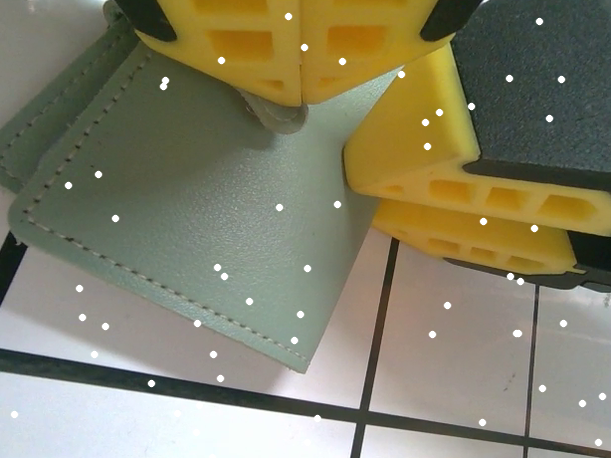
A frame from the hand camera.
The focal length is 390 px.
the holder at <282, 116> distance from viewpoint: 9.0 cm.
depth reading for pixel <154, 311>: 8.9 cm.
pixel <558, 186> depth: 7.5 cm.
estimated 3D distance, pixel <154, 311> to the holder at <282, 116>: 5.3 cm.
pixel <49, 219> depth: 6.5 cm.
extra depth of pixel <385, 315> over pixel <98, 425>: 4.9 cm.
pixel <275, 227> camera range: 9.1 cm.
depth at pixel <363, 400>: 12.1 cm.
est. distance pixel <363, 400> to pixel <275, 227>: 6.6 cm.
